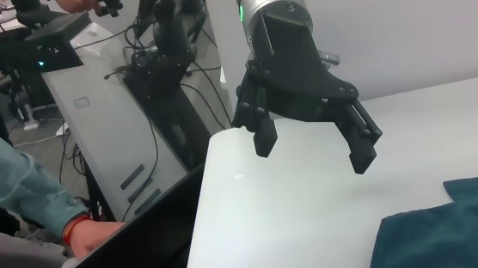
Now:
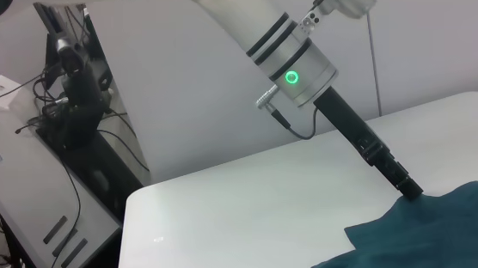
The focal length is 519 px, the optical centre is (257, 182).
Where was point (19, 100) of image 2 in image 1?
[109, 50]
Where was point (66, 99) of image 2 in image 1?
[155, 48]
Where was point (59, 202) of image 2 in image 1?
[138, 150]
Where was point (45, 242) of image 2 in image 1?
[122, 188]
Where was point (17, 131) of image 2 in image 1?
[106, 77]
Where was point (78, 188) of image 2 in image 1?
[157, 139]
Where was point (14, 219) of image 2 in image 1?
[95, 162]
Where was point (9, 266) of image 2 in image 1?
[86, 208]
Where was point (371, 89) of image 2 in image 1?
[477, 46]
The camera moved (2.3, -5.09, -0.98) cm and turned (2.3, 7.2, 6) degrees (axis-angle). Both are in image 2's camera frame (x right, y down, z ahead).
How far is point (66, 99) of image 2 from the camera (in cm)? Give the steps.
Same point in image 1: (155, 48)
Lens distortion: small
Corrected for the turn = (155, 48) rotated by (-2.3, -7.2, -6) degrees = (74, 81)
Parallax in y = 81 − 99 = -18 px
Pixels from centre = 81 − 182 = -101 px
Depth = (focal length × move down − pixels from centre × move ahead) ÷ parallax = (519 × (-5.09) − (-101) × (-0.98)) ÷ (-18) = (-2641.71 − 98.98) ÷ (-18) = -2740.69 ÷ (-18) = 152.3 cm
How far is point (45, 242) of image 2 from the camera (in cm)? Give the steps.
Same point in image 1: (122, 188)
Lens distortion: small
Corrected for the turn = (122, 188) rotated by (-2.3, -7.2, -6) degrees = (52, 228)
Parallax in y = 228 − 242 = -14 px
Pixels from centre = 228 − 182 = 46 px
Depth = (focal length × move down − pixels from centre × move ahead) ÷ parallax = (519 × (-5.09) − 46 × (-0.98)) ÷ (-14) = (-2641.71 − (-45.08)) ÷ (-14) = -2596.63 ÷ (-14) = 185.5 cm
